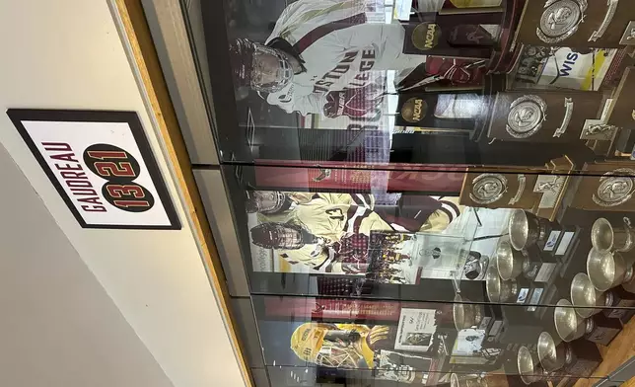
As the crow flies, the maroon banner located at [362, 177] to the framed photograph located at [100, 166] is 1.01 meters.
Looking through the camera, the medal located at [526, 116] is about 3.17 meters away.
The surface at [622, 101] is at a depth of 3.10 meters.
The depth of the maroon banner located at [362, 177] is 3.39 meters.
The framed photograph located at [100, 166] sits 3.14 meters from the camera.
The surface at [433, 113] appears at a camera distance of 3.25 meters.
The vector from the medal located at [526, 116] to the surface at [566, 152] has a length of 0.23 meters.
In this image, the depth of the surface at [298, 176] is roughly 3.41 meters.
